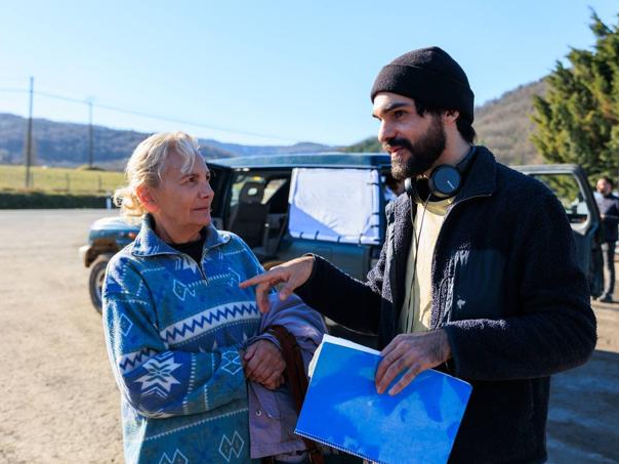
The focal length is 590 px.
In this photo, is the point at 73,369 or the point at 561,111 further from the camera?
the point at 561,111

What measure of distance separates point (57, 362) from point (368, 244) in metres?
3.12

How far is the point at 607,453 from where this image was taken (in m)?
3.85

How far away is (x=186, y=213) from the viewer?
1960mm

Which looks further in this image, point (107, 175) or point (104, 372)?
point (107, 175)

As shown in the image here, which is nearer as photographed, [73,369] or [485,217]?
[485,217]

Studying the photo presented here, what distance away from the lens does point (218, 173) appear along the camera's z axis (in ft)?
22.5

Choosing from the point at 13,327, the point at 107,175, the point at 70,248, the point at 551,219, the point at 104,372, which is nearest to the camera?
the point at 551,219

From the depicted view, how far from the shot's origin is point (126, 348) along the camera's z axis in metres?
1.69

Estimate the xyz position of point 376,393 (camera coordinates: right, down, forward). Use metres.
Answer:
(0.16, 0.39, 1.40)

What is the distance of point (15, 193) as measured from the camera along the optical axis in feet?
104

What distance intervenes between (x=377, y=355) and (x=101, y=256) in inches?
252

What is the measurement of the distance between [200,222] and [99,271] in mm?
5840

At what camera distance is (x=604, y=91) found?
18807 mm

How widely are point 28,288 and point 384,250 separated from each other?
8365mm

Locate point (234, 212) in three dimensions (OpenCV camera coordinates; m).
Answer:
(-0.88, -0.23, 6.94)

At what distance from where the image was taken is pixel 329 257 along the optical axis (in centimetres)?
554

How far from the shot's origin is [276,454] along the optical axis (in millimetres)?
1870

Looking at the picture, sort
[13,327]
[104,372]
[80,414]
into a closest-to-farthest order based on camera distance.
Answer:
[80,414]
[104,372]
[13,327]

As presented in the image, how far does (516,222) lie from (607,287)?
8.85 meters

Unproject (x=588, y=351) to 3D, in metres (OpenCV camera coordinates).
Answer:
(0.68, 0.29, 1.43)

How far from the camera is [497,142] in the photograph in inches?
2942

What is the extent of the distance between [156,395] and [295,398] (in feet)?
1.44
